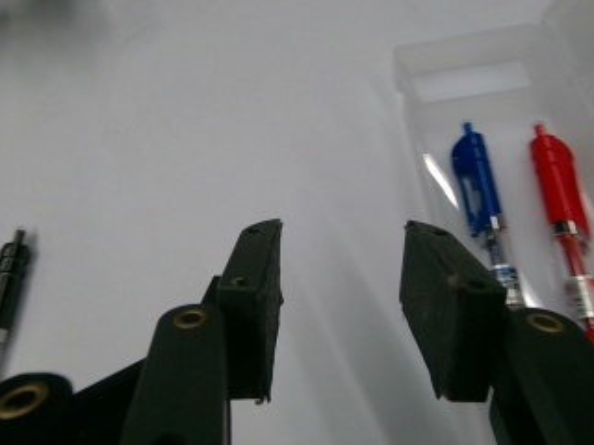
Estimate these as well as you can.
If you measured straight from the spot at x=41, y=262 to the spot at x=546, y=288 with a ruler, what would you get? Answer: Approximately 23.0 centimetres
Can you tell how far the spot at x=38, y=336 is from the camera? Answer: Approximately 18.2 centimetres
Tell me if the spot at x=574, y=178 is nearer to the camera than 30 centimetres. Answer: Yes
